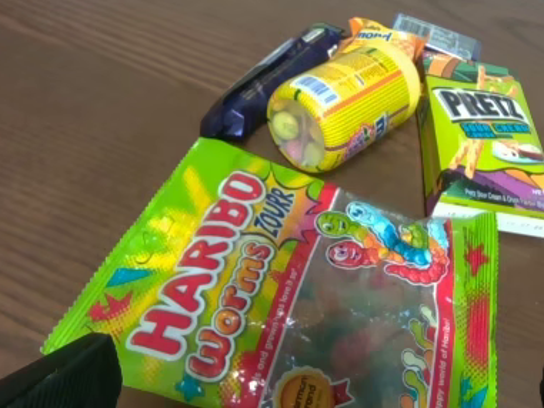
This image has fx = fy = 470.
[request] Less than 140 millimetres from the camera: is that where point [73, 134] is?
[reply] nope
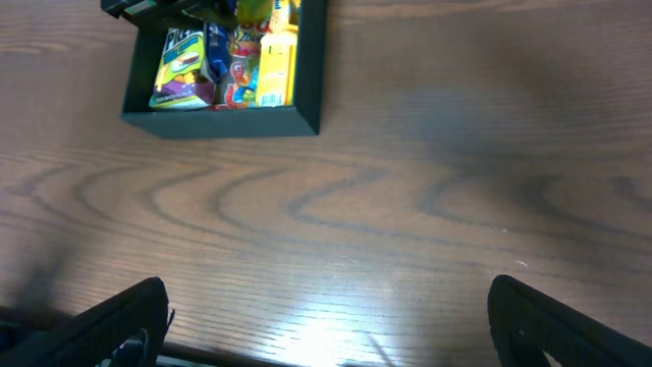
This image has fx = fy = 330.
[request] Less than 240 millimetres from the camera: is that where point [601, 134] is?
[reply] nope
